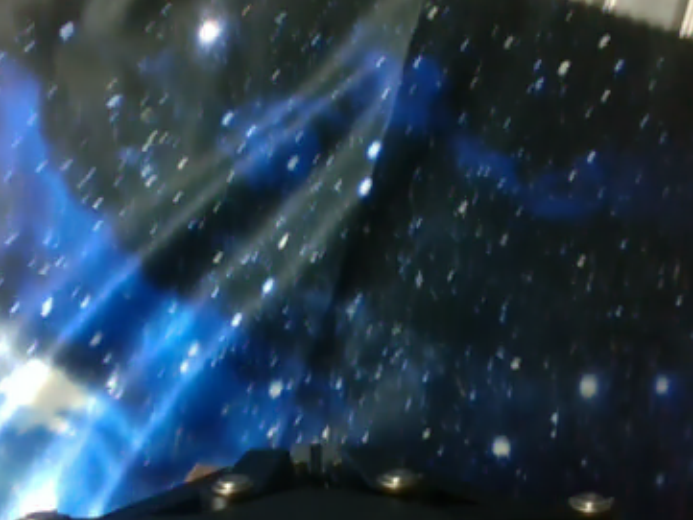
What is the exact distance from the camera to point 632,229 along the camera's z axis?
432mm

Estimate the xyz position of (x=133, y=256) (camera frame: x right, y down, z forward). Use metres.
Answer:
(-0.105, -0.002, 0.426)

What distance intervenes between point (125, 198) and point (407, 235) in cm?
14.0

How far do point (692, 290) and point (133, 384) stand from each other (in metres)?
0.282

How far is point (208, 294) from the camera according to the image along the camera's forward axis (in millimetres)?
428

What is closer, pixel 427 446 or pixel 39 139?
pixel 39 139

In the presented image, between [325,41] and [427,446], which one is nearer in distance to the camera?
[325,41]

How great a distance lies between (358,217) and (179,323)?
4.05 inches

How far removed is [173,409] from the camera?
0.438m

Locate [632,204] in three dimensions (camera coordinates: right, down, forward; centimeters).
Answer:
(14.1, -2.8, 42.9)

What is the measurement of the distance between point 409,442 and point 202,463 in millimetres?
106

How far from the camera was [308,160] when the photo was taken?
417mm

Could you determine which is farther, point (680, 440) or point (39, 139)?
point (680, 440)

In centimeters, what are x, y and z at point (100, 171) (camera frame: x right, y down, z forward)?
(-12.0, -4.3, 42.1)

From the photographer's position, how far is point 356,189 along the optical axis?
0.419 meters

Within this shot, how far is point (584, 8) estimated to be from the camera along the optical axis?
16.22 inches

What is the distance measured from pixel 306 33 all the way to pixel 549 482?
256mm

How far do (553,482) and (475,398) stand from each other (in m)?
0.060

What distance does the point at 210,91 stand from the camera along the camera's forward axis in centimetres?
41.5

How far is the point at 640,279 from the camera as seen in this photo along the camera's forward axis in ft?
1.431

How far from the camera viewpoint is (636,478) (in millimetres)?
452
